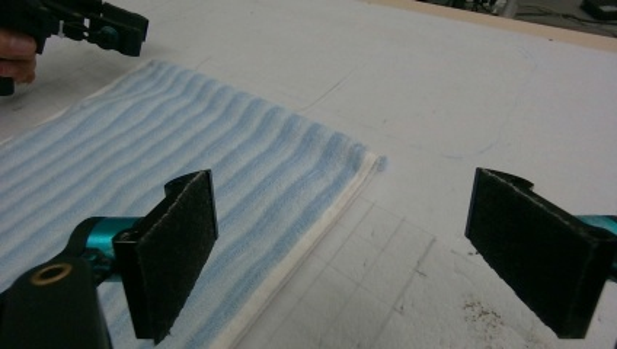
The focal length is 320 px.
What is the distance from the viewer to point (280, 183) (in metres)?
0.209

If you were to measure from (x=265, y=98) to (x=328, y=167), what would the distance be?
3.94 inches

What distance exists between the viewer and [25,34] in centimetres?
26.6

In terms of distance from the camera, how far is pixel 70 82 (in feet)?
1.054

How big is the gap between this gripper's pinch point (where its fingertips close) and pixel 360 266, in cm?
7.1

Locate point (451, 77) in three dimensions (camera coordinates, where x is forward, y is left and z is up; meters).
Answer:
(0.271, -0.123, 0.083)

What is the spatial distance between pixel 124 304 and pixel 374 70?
25.7cm

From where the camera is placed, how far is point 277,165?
22.0 cm

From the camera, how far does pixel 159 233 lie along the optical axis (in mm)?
69

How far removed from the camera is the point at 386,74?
281 mm

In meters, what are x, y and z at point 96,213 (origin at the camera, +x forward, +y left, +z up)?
(0.204, 0.137, -0.025)

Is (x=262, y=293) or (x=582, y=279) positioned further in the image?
(x=262, y=293)

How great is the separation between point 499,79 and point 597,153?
0.094 m

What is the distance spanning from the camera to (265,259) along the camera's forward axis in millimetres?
173

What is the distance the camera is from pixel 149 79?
312 mm

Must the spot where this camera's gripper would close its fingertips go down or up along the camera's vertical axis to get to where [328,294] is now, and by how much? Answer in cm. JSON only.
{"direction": "down", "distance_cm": 5.4}

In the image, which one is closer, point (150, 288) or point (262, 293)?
point (150, 288)

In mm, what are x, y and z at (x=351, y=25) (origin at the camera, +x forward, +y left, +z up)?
(351, -48, 165)

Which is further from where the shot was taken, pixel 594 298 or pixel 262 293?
pixel 262 293

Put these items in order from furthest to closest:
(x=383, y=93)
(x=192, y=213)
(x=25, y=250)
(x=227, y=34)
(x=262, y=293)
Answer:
(x=227, y=34) > (x=383, y=93) > (x=25, y=250) > (x=262, y=293) > (x=192, y=213)

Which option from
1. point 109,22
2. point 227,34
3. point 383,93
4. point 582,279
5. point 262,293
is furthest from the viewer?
point 227,34

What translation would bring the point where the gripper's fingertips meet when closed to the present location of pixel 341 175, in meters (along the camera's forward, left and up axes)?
(0.096, -0.013, 0.006)

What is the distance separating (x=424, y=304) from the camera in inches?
5.96

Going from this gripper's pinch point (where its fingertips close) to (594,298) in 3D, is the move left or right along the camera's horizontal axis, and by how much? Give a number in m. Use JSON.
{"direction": "right", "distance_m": 0.049}

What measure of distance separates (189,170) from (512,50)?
0.303 meters

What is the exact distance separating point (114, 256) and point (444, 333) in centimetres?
13.9

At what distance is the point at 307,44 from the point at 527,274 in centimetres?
30.6
